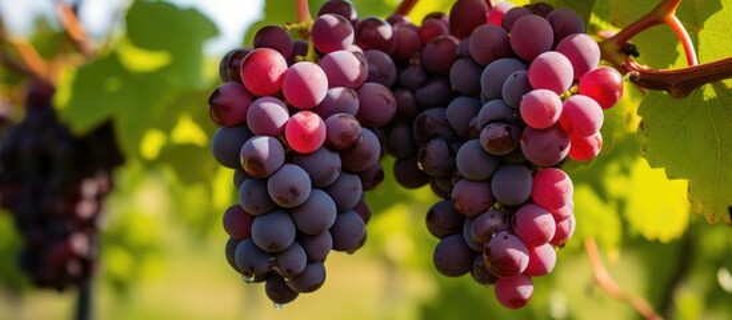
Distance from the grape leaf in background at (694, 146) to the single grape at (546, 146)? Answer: 91 mm
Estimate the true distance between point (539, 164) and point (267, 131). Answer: 99 mm
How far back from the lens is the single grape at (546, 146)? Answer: 540 mm
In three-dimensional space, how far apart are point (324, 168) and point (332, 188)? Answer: 13 mm
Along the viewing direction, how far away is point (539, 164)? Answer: 543 mm
